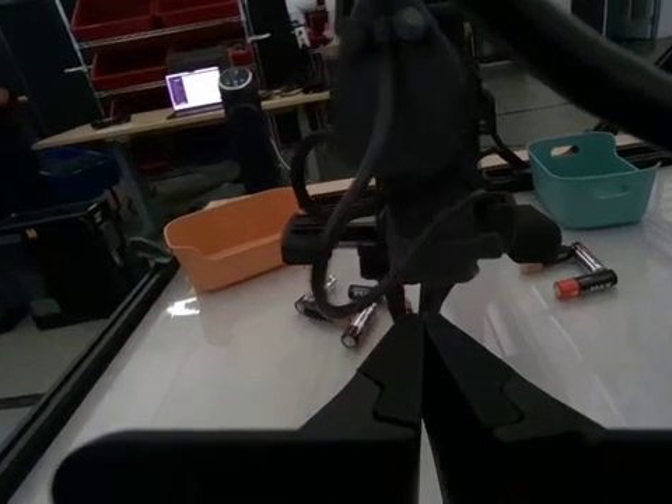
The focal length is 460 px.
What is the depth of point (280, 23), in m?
3.270
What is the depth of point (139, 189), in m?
3.094
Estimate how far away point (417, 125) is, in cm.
20.0
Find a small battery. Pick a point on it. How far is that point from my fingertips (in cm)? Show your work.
Where the fingertips would meet: pixel (417, 335), depth ≈ 11.0 cm
Small battery: pixel (573, 287), depth ≈ 36.2 cm
Forward = object depth - fingertip depth = 36.2 - 11.0 = 25.2 cm
Right of the fingertips ≈ 14.9 cm
Down from the fingertips ≈ 0.6 cm
Straight-line distance = sqrt(forward^2 + right^2 + down^2) = sqrt(25.2^2 + 14.9^2 + 0.6^2) = 29.3 cm
